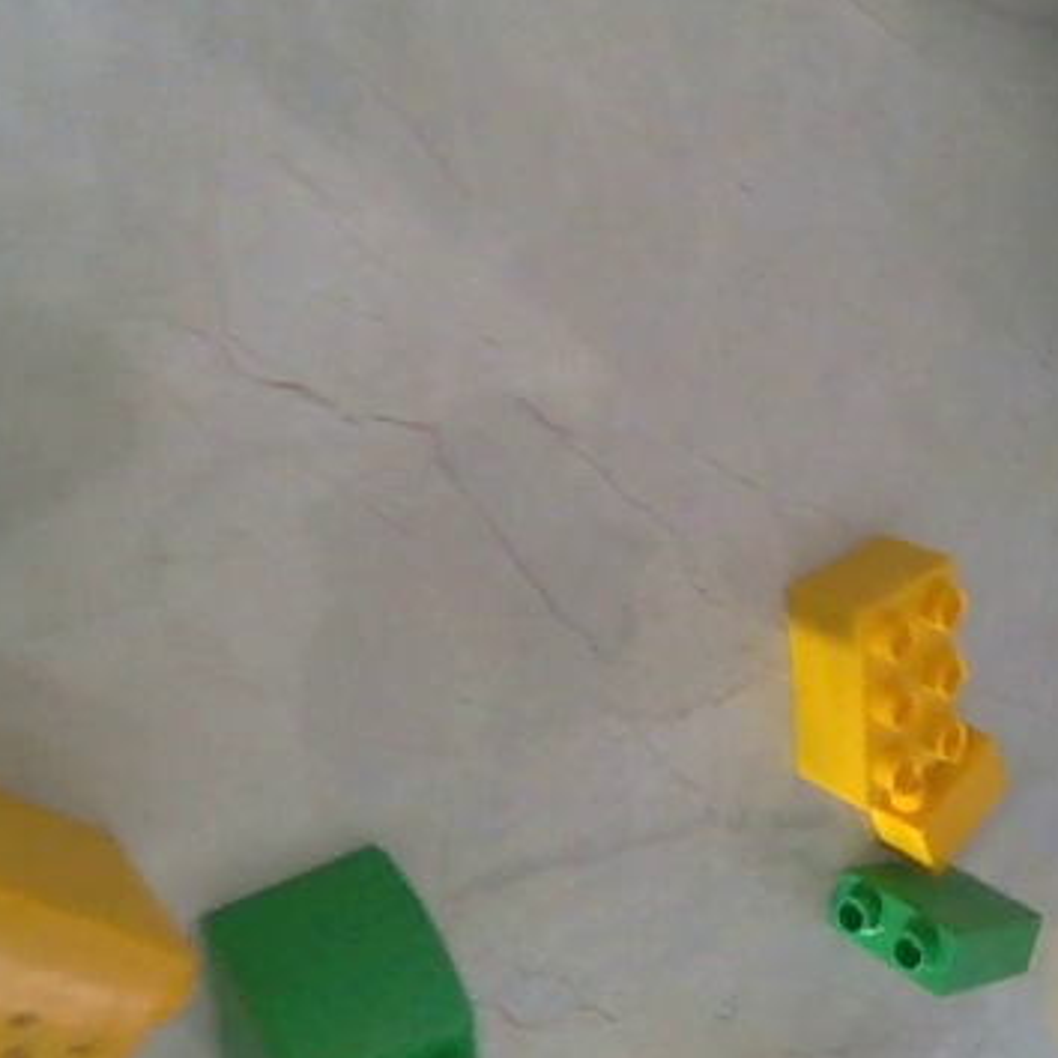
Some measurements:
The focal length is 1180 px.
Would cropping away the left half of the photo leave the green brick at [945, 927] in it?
Yes.

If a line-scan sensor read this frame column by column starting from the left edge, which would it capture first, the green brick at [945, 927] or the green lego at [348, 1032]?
The green lego.

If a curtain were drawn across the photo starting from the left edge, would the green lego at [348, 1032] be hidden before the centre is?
Yes.

